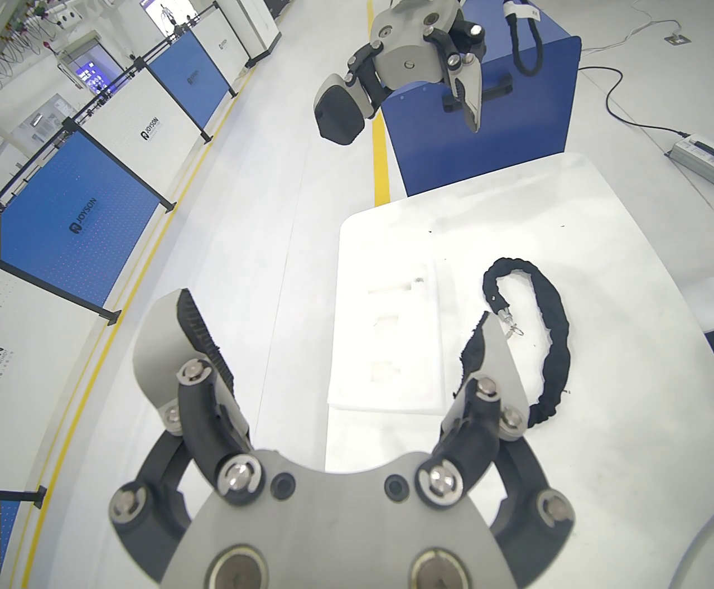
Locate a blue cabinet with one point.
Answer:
(484,129)

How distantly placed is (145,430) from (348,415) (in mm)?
1602

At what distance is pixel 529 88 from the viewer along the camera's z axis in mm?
529

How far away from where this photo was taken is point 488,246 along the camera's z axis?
0.548 metres

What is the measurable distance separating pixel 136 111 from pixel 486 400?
426.5 cm

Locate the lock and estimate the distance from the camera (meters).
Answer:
(557, 336), 0.403 meters

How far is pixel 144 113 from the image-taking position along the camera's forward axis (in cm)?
295.2

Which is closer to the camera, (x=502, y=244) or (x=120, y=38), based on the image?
(x=502, y=244)

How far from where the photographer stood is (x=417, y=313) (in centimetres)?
50.4

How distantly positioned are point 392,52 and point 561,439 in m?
0.497

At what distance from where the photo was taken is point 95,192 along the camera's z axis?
243.2 cm

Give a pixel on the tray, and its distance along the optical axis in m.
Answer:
[384,334], 0.513 m

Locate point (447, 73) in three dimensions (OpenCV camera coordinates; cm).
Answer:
(8.3, -17.6, 19.8)

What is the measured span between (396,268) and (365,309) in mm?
114

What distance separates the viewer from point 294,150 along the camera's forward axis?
246.9 cm

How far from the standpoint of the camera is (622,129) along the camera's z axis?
122.8 centimetres

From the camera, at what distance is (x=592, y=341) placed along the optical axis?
1.285 ft

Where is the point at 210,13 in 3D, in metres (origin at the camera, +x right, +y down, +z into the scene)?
(-2.191, -4.762, 4.032)

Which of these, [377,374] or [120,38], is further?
[120,38]

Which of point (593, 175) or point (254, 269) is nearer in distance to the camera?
point (593, 175)
